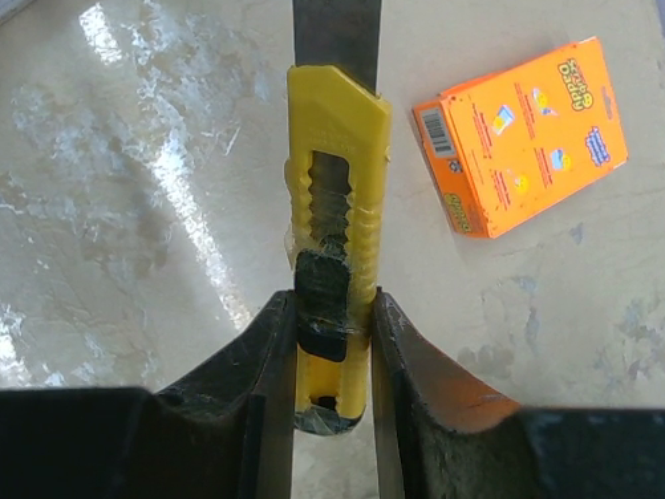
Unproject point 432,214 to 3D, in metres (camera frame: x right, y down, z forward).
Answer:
(0.075, -0.027, 0.392)

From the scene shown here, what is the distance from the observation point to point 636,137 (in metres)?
0.47

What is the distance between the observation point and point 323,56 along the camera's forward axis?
0.10 metres

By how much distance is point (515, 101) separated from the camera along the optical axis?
0.36 metres

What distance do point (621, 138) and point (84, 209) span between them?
15.41 inches

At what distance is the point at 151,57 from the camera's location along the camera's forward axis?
1.007 feet

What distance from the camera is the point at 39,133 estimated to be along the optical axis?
11.31 inches

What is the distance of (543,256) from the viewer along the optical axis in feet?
1.44

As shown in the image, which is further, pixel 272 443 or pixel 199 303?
pixel 199 303

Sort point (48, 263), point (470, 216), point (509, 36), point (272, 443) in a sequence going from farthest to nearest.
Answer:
point (509, 36) > point (470, 216) > point (48, 263) > point (272, 443)

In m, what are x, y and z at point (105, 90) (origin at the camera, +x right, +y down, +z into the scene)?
(-0.131, -0.091, 0.299)

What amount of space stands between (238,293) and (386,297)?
0.705ft

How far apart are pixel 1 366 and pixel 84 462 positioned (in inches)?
12.22

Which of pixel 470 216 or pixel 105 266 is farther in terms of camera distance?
pixel 470 216

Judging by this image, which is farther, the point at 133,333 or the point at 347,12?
the point at 133,333

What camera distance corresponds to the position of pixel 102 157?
0.30m

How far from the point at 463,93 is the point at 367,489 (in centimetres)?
29.1

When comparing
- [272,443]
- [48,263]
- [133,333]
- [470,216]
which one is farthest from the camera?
[470,216]

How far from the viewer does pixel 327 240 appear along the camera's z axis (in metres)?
0.12

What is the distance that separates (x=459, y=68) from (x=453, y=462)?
1.267 ft

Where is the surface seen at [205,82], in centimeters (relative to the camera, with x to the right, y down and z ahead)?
(-7.8, -10.3, 32.0)

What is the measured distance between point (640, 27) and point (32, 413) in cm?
57.0

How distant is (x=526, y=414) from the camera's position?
37 millimetres
